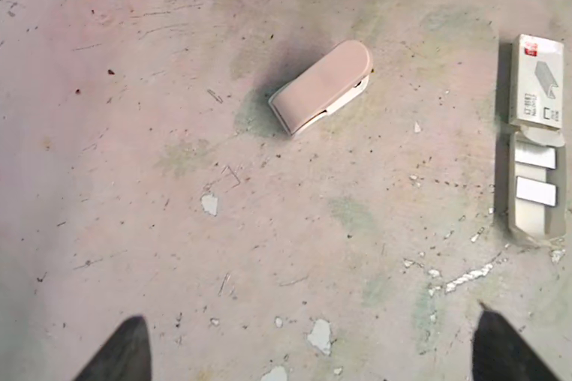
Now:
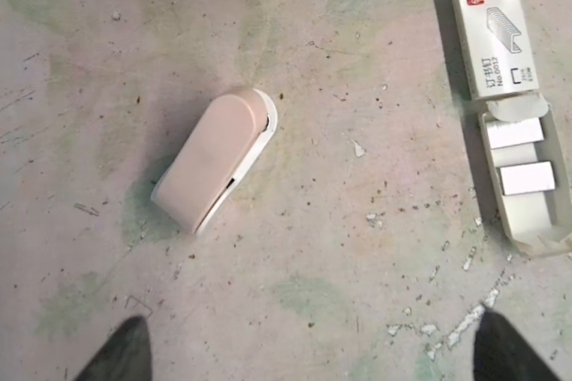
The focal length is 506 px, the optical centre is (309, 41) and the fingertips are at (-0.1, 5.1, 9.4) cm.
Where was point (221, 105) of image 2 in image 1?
[346, 47]
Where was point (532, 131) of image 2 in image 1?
[547, 160]
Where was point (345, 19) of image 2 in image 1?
[432, 35]
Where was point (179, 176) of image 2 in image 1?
[298, 88]
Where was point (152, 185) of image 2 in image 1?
[266, 96]
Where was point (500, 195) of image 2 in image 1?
[512, 196]
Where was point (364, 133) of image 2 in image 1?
[424, 118]
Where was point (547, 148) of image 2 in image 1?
[556, 175]
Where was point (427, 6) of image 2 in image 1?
[493, 48]
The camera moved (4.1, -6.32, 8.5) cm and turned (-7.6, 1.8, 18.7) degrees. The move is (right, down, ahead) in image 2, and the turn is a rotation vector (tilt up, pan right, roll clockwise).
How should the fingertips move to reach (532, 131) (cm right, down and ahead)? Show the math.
In image 1: (547, 160)
Lens distortion: small
With the camera's turn undone = (547, 160) rotated by (7.6, -1.8, -18.7) degrees = (540, 14)
Parallax in y = 14 - 131 = -117 px
Pixels from centre = 14 - 41 = -27 px
Depth = (focal length * move down - pixels from centre * move ahead) / parallax = (506 * (-6.32) - (-27) * 8.5) / (-117) = (-3197.92 - (-229.5)) / (-117) = -2968.42 / (-117) = 25.4 cm
Right of the camera: about 11.2 cm
Down from the camera: about 4.2 cm
From the fingertips = (right, down, depth) - fingertips = (11.2, 4.2, 25.4) - (-0.1, 5.1, 9.4) = (11.3, -0.9, 16.0) cm
Is that point where the fingertips would close? no
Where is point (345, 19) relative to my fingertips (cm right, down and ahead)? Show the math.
In image 1: (432, 35)
Lens distortion: small
With the camera's turn undone = (432, 35) rotated by (7.6, -1.8, -18.7) degrees = (398, -68)
Parallax in y = -68 - 19 = -87 px
Pixels from centre = -68 - 41 = -109 px
Depth = (focal length * move down - pixels from centre * move ahead) / parallax = (506 * (-6.32) - (-109) * 8.5) / (-87) = (-3197.92 - (-926.5)) / (-87) = -2271.42 / (-87) = 26.1 cm
Right of the camera = (x - centre x) * depth / focal length = (345 - 309) * 26.1 / 506 = 1.9 cm
Down from the camera = (y - centre y) * depth / focal length = (19 - 41) * 26.1 / 506 = -1.1 cm
From the fingertips = (right, down, depth) - fingertips = (1.9, -1.1, 26.1) - (-0.1, 5.1, 9.4) = (2.0, -6.2, 16.7) cm
Is that point where the fingertips would close? no
